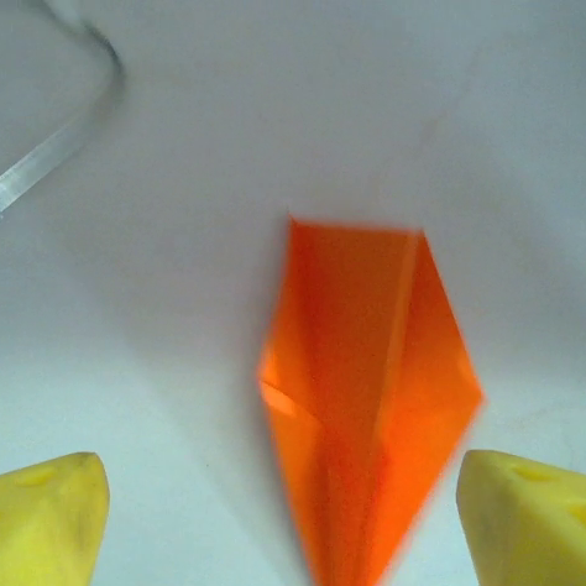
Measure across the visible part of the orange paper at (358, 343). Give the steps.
Actual size ~ 15.1 cm
Edges: (330, 226), (405, 532)
Size in pixels = sqrt((405 - 330)**2 + (532 - 226)**2) = 315 px
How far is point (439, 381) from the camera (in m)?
0.246
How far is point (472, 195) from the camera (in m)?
0.296
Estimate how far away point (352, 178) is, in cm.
28.4
